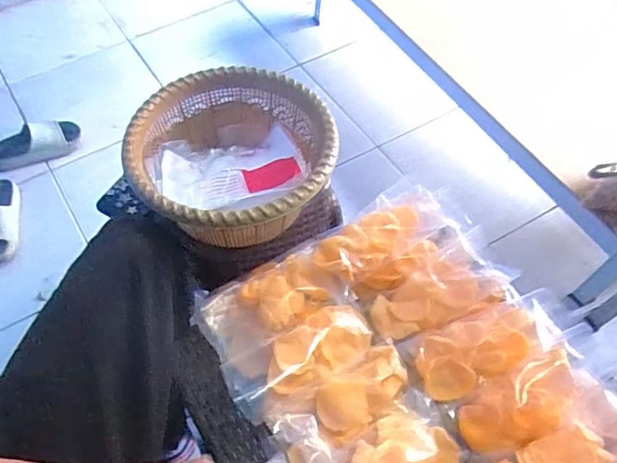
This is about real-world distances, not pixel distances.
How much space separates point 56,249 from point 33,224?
0.105m

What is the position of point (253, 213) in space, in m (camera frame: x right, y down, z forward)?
(-0.066, -0.019, 0.609)

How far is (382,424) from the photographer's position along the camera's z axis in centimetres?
55.1

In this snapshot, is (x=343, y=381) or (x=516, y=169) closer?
(x=343, y=381)

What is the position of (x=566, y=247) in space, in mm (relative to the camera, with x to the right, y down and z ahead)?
(630, 46, 1329)

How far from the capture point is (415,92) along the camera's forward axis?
1.794m

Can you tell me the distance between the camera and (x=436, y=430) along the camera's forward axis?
56.7cm

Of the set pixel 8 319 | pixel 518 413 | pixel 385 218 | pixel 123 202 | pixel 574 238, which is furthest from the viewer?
pixel 574 238

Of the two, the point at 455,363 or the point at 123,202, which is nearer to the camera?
the point at 455,363

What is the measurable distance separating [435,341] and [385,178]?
946 millimetres

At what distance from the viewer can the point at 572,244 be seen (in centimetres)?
132.9

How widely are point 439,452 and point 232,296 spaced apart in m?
0.302

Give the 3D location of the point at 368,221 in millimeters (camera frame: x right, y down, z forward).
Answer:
(76, -10, 682)

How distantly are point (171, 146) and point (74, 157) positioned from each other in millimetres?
772

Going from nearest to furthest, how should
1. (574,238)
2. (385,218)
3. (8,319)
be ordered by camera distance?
(385,218) < (8,319) < (574,238)

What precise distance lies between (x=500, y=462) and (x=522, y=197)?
0.971m

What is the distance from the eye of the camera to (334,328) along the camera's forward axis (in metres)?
0.623

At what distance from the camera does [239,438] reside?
0.596m

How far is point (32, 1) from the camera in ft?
6.025

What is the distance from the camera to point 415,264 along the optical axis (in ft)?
2.215

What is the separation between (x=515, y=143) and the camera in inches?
73.44

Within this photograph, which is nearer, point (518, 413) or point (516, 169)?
point (518, 413)

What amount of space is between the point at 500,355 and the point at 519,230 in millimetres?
828
